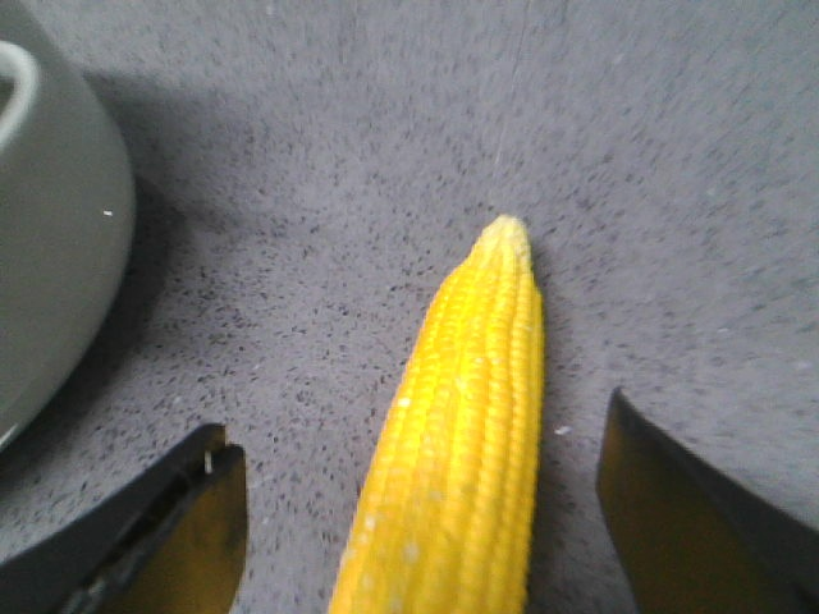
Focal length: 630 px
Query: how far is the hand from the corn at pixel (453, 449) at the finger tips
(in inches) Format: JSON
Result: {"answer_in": 2.5}
